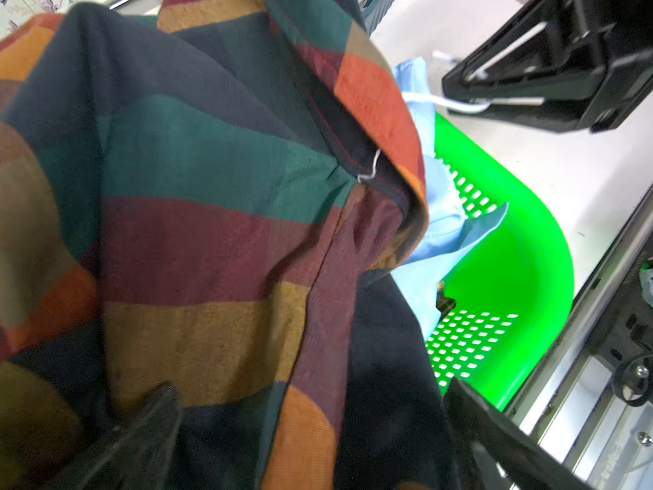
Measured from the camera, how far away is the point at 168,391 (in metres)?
0.087

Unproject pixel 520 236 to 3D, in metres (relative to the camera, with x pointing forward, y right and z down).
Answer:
(0.200, 0.136, -0.006)

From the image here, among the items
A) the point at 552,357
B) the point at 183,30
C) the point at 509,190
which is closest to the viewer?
the point at 183,30

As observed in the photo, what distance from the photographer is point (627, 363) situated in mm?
251

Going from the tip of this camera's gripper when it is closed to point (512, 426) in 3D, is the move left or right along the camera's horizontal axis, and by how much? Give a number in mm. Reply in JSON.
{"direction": "right", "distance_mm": 52}

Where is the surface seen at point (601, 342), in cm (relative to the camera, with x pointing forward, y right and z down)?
(26.1, 24.8, 8.2)

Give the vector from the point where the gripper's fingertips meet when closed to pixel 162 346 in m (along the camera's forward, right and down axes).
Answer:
(-0.007, -0.050, -0.018)

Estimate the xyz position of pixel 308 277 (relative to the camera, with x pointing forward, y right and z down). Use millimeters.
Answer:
(102, -7, 11)

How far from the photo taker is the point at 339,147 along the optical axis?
0.123 m

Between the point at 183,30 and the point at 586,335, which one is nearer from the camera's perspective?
the point at 183,30

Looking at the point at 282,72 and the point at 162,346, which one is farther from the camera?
the point at 282,72

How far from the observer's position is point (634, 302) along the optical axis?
0.272 metres

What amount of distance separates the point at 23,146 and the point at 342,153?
0.354 ft

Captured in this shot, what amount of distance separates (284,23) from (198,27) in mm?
40

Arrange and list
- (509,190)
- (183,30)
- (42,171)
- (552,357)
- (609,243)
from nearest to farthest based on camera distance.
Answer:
(42,171) < (183,30) < (509,190) < (552,357) < (609,243)

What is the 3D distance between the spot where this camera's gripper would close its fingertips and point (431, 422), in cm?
4.0

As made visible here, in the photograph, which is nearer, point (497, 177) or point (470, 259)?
point (497, 177)

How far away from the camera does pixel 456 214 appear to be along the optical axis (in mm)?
185

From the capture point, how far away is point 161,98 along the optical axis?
8.9cm

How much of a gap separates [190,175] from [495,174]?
0.669ft

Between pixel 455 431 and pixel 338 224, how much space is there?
0.257 feet

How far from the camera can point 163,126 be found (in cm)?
8.8

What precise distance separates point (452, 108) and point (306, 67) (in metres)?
0.142

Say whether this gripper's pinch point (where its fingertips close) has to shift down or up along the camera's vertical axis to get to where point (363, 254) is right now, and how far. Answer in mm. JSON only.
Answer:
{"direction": "up", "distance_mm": 46}

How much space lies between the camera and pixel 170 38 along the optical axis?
9.9 centimetres

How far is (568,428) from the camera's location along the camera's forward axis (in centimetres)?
24.7

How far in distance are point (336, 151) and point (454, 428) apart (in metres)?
0.107
